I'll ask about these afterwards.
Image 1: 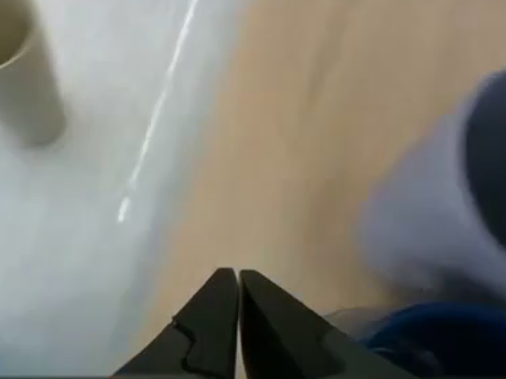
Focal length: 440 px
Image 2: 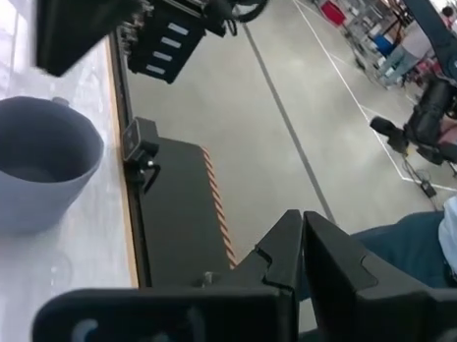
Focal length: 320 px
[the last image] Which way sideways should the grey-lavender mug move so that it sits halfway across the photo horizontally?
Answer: Right.
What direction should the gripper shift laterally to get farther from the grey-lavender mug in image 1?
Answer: Left.
